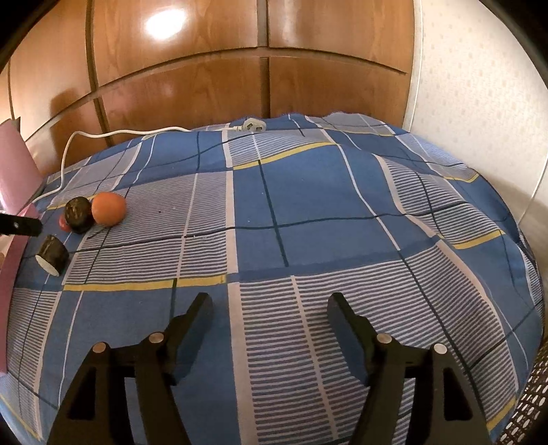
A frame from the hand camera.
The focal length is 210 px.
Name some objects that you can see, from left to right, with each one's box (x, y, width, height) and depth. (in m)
1. white power strip: [32, 118, 234, 86]; 0.304 m
2. orange fruit: [91, 192, 35, 35]; 0.163 m

